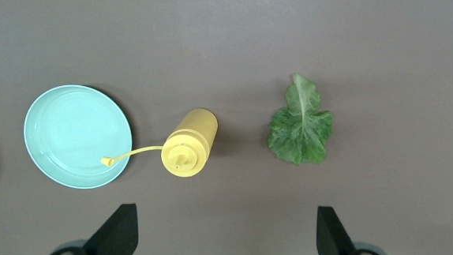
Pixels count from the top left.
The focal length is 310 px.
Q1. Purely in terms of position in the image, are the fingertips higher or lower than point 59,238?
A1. higher

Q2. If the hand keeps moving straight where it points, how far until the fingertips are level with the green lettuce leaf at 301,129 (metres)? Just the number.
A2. 0.388

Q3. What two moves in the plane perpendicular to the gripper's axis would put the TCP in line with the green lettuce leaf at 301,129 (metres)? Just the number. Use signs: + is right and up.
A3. (+0.107, -0.037)

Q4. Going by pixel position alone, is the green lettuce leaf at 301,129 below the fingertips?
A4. no

